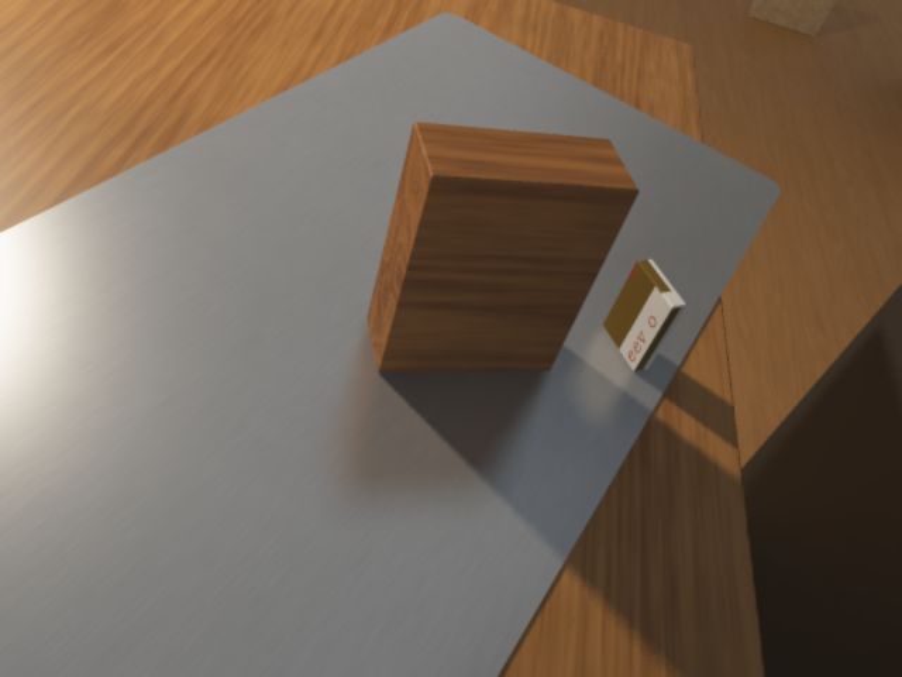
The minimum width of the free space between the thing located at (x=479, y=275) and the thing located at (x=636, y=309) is 0.045 metres.
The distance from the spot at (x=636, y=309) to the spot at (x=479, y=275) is 0.116 metres.
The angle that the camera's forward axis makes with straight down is 45 deg.
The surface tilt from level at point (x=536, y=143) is 0 deg.
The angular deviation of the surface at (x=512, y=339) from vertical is 0 deg.
